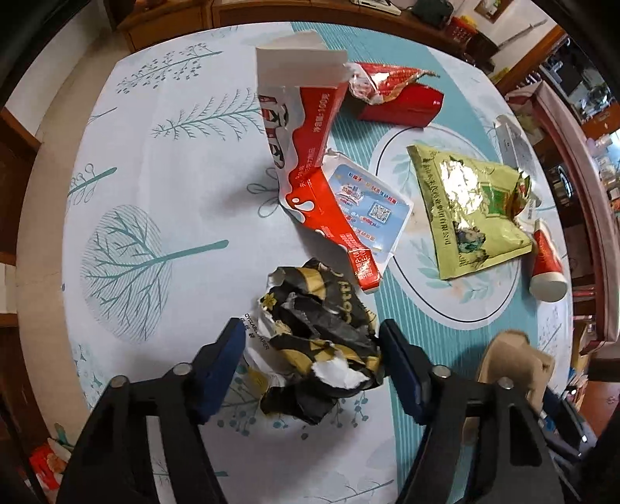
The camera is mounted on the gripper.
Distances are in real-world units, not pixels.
Query: The spot at pixel (x=467, y=375) and the spot at pixel (x=221, y=238): distance? Use a full sentence.
Result: Going straight from the spot at pixel (x=467, y=375) to the spot at pixel (x=221, y=238) covers 22.2 cm.
Query: Please identify which of the spot at pixel (x=467, y=375) and the spot at pixel (x=334, y=430) is nearest the camera. Use a full sentence.
Result: Between the spot at pixel (x=334, y=430) and the spot at pixel (x=467, y=375), the nearer to the camera turns out to be the spot at pixel (x=334, y=430).
Query: So how far away from us is the spot at pixel (x=240, y=346) in this picture? Use a full sentence.
Result: The depth at the spot at pixel (x=240, y=346) is 9.7 cm.
